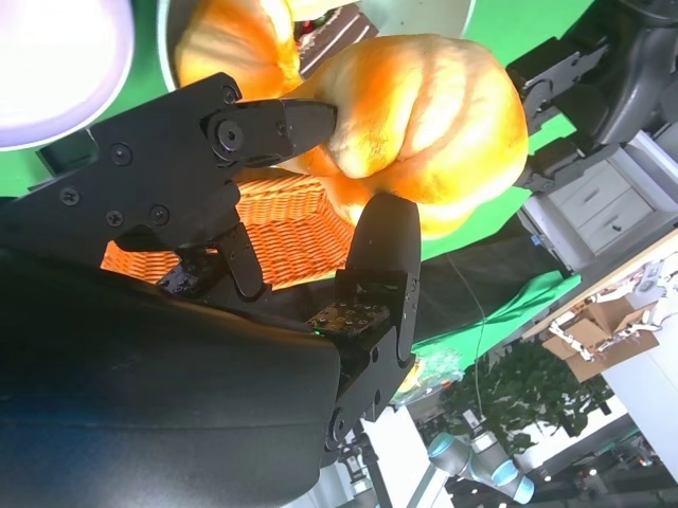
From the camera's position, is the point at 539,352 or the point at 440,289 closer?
the point at 440,289

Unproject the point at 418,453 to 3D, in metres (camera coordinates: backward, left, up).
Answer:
(-1.834, -0.341, -0.897)

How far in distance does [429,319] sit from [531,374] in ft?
11.538

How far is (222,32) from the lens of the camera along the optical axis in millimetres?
230

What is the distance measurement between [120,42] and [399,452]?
73.83 inches

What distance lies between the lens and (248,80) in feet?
0.780

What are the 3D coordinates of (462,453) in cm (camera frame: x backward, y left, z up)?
(-146.6, -42.8, -71.8)

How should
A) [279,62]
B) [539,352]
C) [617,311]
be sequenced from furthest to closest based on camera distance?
[539,352]
[617,311]
[279,62]

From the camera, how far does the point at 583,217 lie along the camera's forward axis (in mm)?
1972

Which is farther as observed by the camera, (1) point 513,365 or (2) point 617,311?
(1) point 513,365

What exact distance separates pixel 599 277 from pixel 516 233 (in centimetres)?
86.7

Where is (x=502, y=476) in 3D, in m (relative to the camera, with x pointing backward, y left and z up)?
(-1.106, -0.433, -0.607)

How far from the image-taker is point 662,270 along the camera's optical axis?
176.1 cm

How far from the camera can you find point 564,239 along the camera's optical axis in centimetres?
205.7

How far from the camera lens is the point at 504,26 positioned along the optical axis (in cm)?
41.1

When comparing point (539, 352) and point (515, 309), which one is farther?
point (539, 352)

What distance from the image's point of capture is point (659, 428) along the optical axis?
2129mm

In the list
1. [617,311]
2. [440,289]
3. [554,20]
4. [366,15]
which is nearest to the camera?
[366,15]

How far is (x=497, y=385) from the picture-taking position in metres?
3.955

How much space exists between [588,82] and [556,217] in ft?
6.762

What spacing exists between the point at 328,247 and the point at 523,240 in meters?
0.896

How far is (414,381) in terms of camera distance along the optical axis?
1097 millimetres

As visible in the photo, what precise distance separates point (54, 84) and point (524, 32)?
43.0 cm
